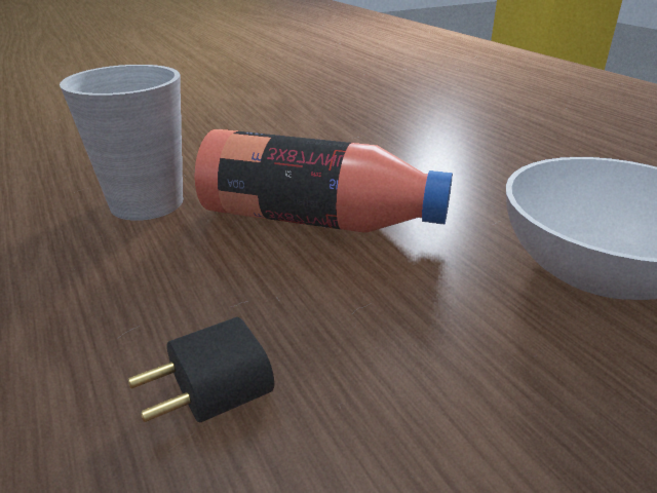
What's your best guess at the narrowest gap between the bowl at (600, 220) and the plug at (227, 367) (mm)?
139 mm
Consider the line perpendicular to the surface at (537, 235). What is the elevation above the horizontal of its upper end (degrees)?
12°
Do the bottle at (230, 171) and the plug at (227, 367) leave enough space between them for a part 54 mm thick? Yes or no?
Yes
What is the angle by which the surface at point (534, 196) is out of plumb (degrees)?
28°
